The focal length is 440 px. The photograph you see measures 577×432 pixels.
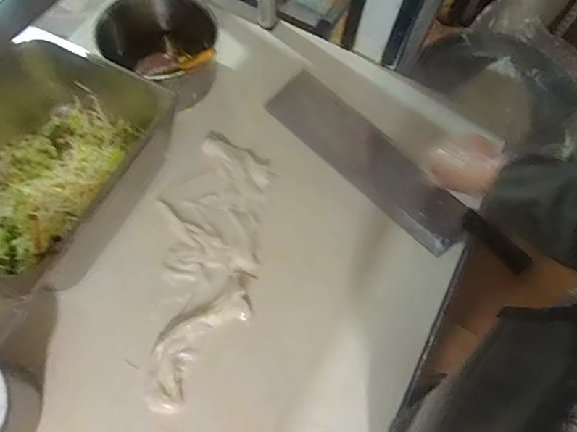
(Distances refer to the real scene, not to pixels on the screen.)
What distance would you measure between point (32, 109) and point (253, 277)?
0.472 metres

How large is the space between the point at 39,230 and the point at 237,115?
1.171 ft

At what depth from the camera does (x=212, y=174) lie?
72.9cm

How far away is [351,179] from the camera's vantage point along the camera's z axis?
0.753 m

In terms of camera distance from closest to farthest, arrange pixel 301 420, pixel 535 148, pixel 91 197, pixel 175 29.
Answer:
1. pixel 301 420
2. pixel 91 197
3. pixel 175 29
4. pixel 535 148

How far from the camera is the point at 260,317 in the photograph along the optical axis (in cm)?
64.3

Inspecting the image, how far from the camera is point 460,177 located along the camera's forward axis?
0.608 meters

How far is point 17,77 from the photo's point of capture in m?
0.729

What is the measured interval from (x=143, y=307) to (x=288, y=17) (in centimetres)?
62.6

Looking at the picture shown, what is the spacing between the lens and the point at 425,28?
1.132 m

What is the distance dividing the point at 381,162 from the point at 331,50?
0.869ft

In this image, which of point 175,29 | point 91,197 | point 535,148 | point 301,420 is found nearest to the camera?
point 301,420

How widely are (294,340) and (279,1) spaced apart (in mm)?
664

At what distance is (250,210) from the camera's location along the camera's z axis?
2.337 ft

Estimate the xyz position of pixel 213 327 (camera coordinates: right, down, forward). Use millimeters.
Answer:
(-105, 157, 624)

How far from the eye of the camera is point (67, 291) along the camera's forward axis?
24.80 inches

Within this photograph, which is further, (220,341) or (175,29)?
(175,29)

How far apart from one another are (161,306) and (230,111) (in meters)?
0.349

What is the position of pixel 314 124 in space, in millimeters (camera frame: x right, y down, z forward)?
(46, -165, 800)

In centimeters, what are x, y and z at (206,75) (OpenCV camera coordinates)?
(-14.2, -24.1, 76.5)

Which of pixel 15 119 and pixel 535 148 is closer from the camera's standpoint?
pixel 15 119

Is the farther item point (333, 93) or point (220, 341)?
point (333, 93)

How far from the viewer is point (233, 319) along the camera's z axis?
632 millimetres
